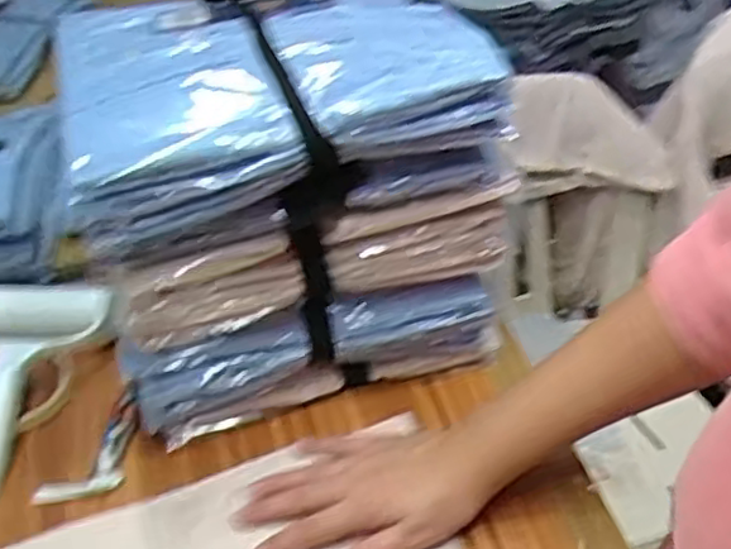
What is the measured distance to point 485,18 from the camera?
5.315 feet

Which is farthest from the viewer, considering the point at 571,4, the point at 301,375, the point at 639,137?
the point at 571,4

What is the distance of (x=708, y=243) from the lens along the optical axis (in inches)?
15.62

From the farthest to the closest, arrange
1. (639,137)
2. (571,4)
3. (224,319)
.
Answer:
(571,4), (639,137), (224,319)

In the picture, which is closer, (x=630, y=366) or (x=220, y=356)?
(x=630, y=366)

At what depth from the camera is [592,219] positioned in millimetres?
1263

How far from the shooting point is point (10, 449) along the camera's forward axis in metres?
0.554

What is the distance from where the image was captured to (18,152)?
2.243 ft

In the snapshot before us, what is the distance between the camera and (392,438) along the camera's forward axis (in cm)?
53.2

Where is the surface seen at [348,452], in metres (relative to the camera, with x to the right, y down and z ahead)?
(-0.012, 0.120, 0.531)

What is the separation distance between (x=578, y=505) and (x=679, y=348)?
0.144m

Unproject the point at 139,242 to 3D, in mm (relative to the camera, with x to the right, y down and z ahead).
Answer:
(-128, -18, 445)

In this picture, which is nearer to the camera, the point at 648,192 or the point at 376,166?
the point at 376,166

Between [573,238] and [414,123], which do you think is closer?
[414,123]

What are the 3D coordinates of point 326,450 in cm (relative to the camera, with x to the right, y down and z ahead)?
(-2.7, 12.1, 54.2)

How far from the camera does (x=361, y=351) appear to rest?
1.850 ft

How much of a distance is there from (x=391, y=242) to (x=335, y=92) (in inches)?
4.21

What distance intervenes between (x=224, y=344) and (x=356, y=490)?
12.8 cm

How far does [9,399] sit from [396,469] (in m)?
0.286

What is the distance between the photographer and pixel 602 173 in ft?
3.799

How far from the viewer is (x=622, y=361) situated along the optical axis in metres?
0.452

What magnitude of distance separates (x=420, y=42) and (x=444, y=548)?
309 mm

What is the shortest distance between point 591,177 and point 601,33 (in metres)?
0.694
